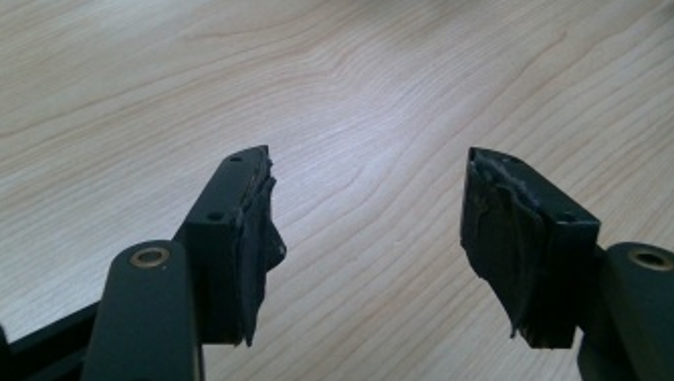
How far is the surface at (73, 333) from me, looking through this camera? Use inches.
~2.7 in.
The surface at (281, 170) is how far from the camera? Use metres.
~0.186 m.
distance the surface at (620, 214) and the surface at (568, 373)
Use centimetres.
~8.4 cm.
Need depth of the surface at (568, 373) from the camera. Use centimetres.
~18.5 cm.
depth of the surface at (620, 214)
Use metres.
~0.218 m.
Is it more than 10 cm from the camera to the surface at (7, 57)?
Yes.
